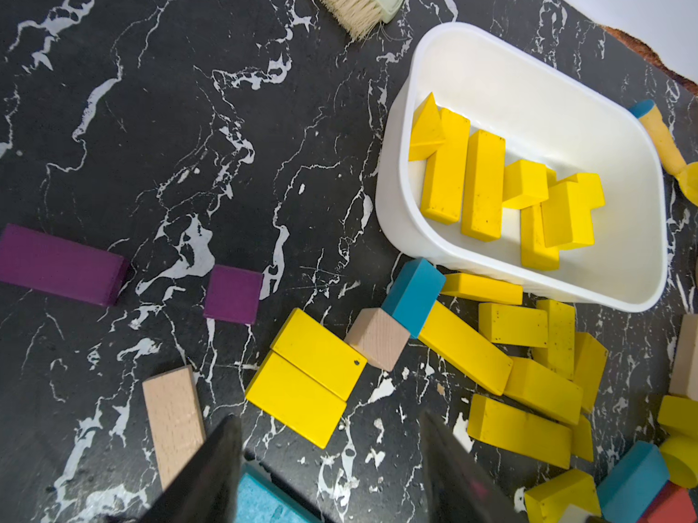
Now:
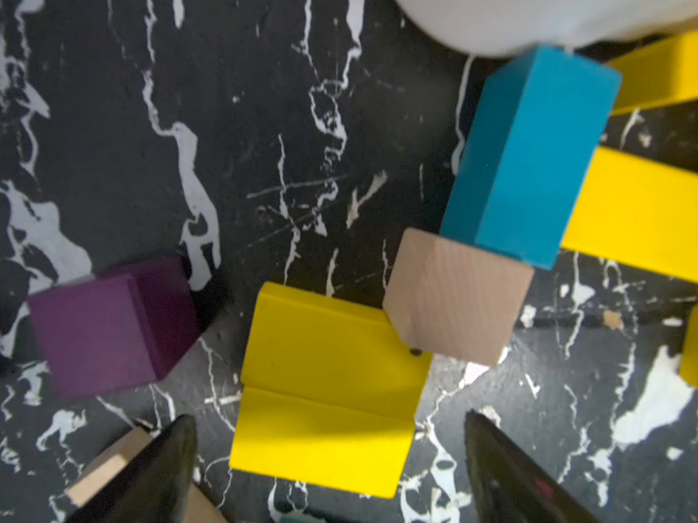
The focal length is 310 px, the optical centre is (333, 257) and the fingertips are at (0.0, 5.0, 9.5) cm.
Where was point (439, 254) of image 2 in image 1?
[379, 314]
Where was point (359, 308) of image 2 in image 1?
[335, 335]
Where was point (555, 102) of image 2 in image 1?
[424, 278]
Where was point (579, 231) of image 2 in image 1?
[427, 330]
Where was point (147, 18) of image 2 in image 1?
[288, 186]
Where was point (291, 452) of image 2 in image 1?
[281, 400]
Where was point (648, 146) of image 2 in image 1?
[458, 313]
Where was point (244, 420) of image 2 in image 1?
[265, 371]
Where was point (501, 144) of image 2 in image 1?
[406, 284]
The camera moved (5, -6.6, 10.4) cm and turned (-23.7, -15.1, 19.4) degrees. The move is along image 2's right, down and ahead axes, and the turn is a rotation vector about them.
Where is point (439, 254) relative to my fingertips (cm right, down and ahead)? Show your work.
In image 1: (379, 314)
Lens distortion: small
Without the rotation = (379, 314) rotated by (23.7, 15.1, -19.4) degrees = (465, 149)
Shift in y = 149 − 254 = -105 px
Pixels from centre = 149 − 257 = -108 px
Depth = (focal length × move down − pixels from centre × move ahead) ÷ shift = (310 × (-6.6) − (-108) × 10.4) ÷ (-105) = (-2046 − (-1123.2)) ÷ (-105) = -922.8 ÷ (-105) = 8.8 cm
Right of the camera = (x − centre x) × depth ÷ focal length = (439 − 333) × 8.8 ÷ 310 = 3.0 cm
Down from the camera = (y − centre y) × depth ÷ focal length = (254 − 257) × 8.8 ÷ 310 = -0.1 cm
From the fingertips = (right, down, depth) − fingertips = (3.0, -0.1, 8.8) − (0.0, 5.0, 9.5) = (3.0, -5.1, -0.7) cm
Between the fingers? no
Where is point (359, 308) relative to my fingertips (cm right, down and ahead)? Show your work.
In image 1: (335, 335)
Lens distortion: small
Without the rotation = (335, 335) rotated by (23.7, 15.1, -19.4) degrees = (423, 187)
Shift in y = 187 − 308 = -121 px
Pixels from centre = 187 − 257 = -70 px
Depth = (focal length × move down − pixels from centre × move ahead) ÷ shift = (310 × (-6.6) − (-70) × 10.4) ÷ (-121) = (-2046 − (-728)) ÷ (-121) = -1318 ÷ (-121) = 10.9 cm
Right of the camera = (x − centre x) × depth ÷ focal length = (359 − 333) × 10.9 ÷ 310 = 0.9 cm
Down from the camera = (y − centre y) × depth ÷ focal length = (308 − 257) × 10.9 ÷ 310 = 1.8 cm
From the fingertips = (right, down, depth) − fingertips = (0.9, 1.8, 10.9) − (0.0, 5.0, 9.5) = (0.9, -3.2, 1.4) cm
Between the fingers? no
